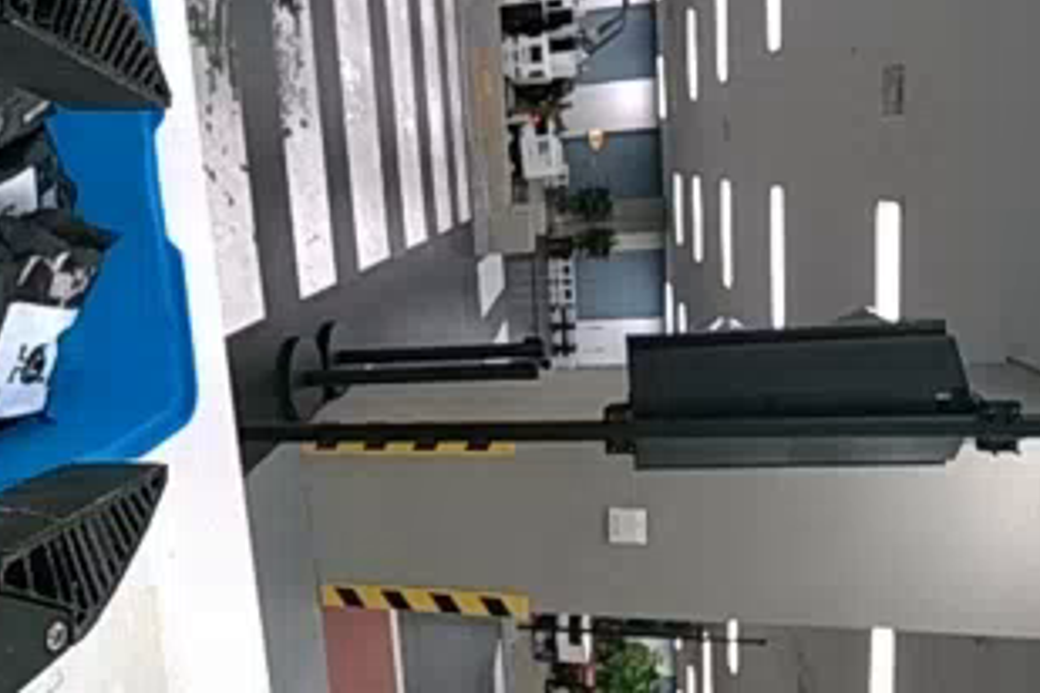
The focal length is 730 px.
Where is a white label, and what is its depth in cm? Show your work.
Position in the image: (11, 391)
Opposite edges: (3, 418), (43, 307)
Size in the image = √((43 − 3)² + (418 − 307)²) = 118 px
Physical size ≈ 6.5 cm
Depth = focal length × physical size / size in the image = 730 × 6.5 / 118 = 40.2 cm
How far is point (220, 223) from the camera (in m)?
2.22
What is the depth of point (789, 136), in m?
5.78
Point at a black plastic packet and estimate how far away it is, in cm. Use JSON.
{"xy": [35, 260], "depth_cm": 37.2}
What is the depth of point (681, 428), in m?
1.67
